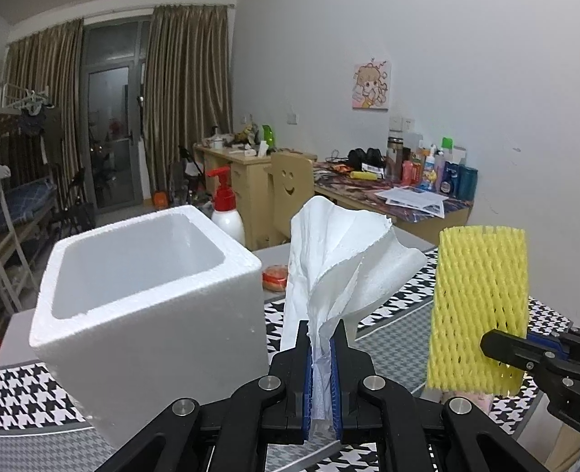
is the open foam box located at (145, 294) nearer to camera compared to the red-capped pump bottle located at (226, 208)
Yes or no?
Yes.

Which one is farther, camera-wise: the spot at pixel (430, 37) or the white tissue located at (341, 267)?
The spot at pixel (430, 37).

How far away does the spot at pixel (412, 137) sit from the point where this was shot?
1.25 m.

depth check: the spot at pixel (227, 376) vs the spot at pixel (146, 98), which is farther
The spot at pixel (146, 98).

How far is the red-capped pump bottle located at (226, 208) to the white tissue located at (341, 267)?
0.25 m.

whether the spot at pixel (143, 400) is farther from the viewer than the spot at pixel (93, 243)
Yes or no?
No.

